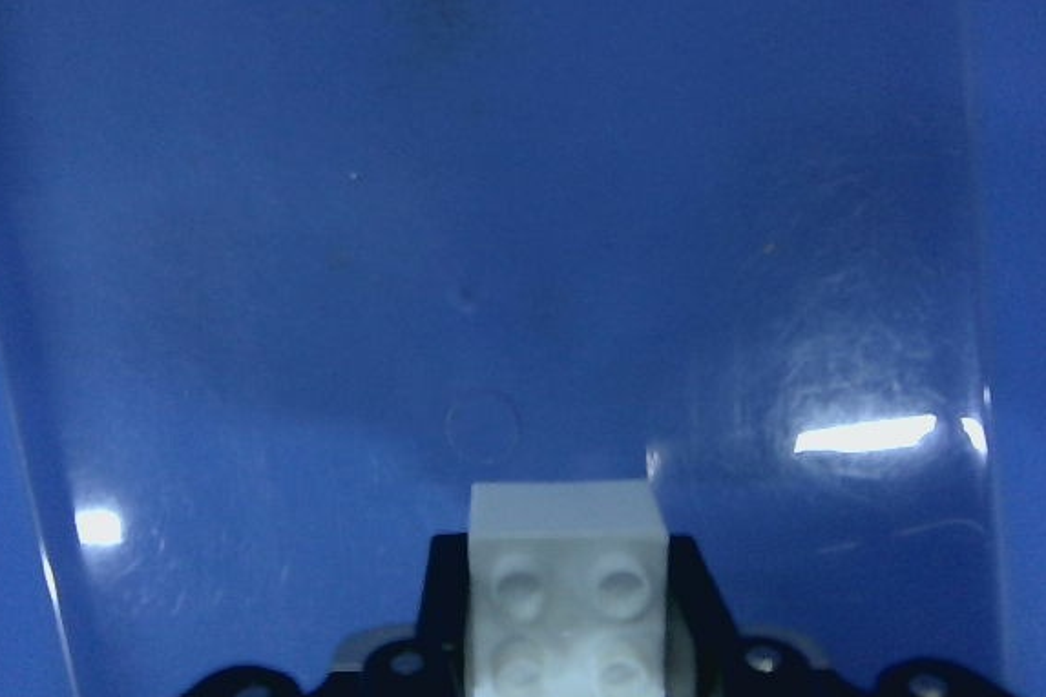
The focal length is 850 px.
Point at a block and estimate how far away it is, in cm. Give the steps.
Position in the image: (566, 557)
Opposite edges: (471, 595), (665, 595)
Size in pixels = 665 - 471 = 194 px
Physical size ≈ 3.2 cm
Depth = focal length × physical size / size in pixels = 850 × 3.2 / 194 = 14.0 cm
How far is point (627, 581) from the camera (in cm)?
13.8
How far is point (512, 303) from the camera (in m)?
0.186
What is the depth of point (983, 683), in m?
0.106
